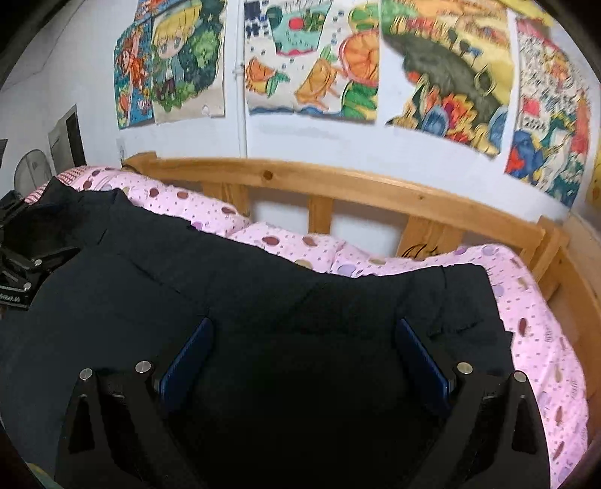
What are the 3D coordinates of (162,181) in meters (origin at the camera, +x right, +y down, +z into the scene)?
(-0.376, -0.196, 0.517)

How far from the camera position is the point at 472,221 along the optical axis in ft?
1.081

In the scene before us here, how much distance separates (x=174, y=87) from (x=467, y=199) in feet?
2.265

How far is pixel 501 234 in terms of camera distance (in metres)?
0.316

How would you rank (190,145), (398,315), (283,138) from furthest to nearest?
(190,145), (283,138), (398,315)

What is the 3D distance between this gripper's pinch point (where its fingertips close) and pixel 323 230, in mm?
340

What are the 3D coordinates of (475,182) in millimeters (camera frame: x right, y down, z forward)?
(333, -140, 342)

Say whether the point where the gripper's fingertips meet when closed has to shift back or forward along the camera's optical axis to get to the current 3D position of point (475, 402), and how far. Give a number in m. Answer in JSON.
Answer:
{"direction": "back", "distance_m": 0.085}

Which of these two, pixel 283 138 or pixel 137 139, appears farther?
pixel 137 139

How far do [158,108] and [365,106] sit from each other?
1.746 feet

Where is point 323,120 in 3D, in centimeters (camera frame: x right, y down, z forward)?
(3.8, -25.0, 38.2)

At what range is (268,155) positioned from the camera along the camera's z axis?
46.4 centimetres

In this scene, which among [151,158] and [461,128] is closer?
[461,128]

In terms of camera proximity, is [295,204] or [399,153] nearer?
[399,153]

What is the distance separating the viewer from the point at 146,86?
40.6cm

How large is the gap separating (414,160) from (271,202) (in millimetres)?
310

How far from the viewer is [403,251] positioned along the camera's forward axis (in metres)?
0.420

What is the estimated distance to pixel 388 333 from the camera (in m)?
0.111

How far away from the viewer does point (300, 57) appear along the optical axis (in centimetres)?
31.3

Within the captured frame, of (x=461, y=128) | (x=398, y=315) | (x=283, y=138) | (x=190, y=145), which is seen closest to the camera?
(x=398, y=315)

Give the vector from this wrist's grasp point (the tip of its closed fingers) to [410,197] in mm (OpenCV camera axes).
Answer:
(180, -133, 225)

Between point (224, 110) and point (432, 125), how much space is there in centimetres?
42.3

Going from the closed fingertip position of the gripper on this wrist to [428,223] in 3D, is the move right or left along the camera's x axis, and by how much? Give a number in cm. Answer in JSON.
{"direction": "right", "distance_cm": 22.2}

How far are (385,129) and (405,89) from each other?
8.9cm

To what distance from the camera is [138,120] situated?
1.581ft

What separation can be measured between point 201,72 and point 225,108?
11.9cm

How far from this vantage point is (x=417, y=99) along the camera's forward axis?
302 mm
